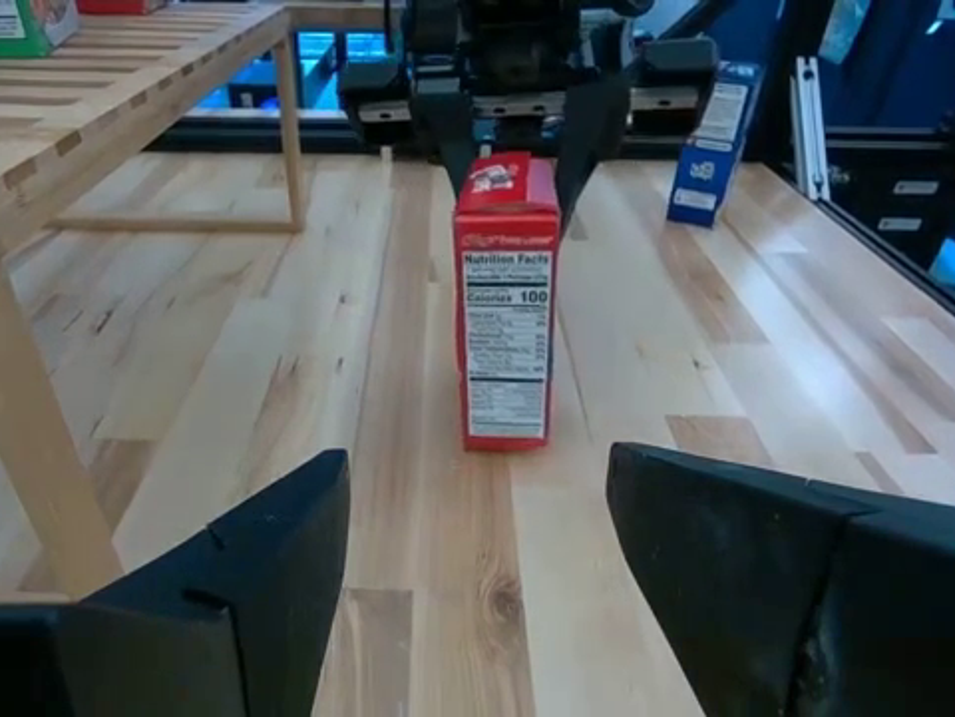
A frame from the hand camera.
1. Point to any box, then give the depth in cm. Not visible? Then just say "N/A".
[506, 299], 28.2 centimetres
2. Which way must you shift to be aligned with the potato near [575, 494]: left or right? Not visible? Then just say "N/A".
N/A
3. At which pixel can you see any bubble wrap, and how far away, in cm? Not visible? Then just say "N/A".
N/A
